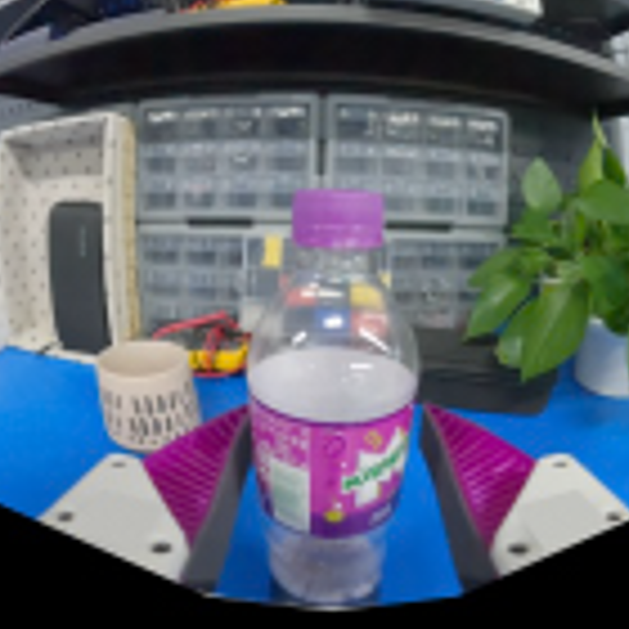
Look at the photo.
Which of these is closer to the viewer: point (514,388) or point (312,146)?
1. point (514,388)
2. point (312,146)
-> 1. point (514,388)
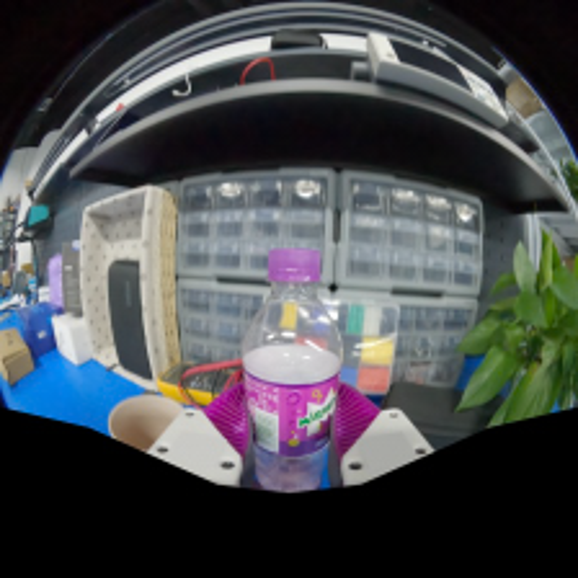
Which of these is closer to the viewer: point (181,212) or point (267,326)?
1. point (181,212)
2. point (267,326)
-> 2. point (267,326)
